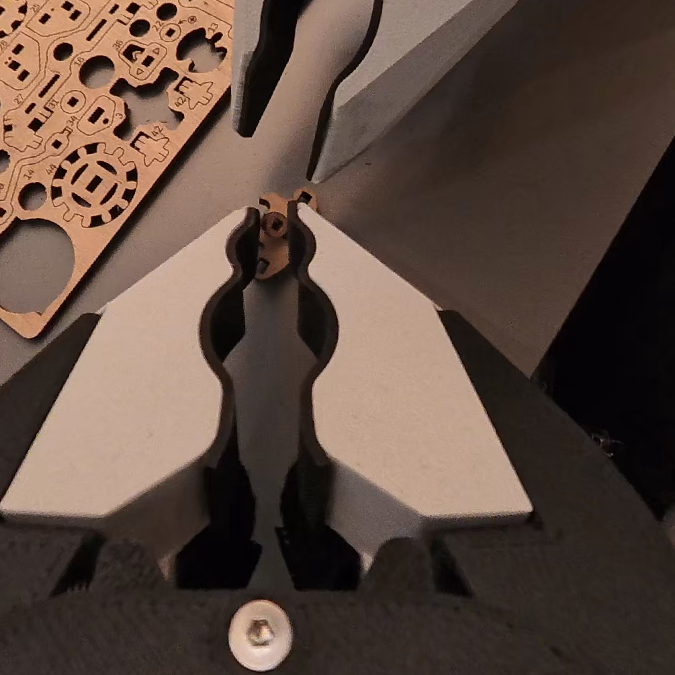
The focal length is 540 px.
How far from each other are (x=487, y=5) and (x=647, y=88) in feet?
0.29

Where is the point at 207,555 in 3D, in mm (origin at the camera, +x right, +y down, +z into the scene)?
(-36, 57, 152)

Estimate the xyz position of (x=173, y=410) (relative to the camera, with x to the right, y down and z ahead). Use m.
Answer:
(-0.024, 0.010, 0.077)

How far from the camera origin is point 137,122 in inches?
6.73

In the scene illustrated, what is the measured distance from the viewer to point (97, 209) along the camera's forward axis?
0.533ft

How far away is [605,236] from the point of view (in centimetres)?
16.3

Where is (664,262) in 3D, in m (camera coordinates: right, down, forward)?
(0.159, -0.040, 0.285)

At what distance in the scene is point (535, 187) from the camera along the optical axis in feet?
0.54

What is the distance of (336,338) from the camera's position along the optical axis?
0.303ft

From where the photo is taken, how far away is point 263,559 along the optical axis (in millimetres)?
152

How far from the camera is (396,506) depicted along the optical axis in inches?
2.76

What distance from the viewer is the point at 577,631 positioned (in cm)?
6.2

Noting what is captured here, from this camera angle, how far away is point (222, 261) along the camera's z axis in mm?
106
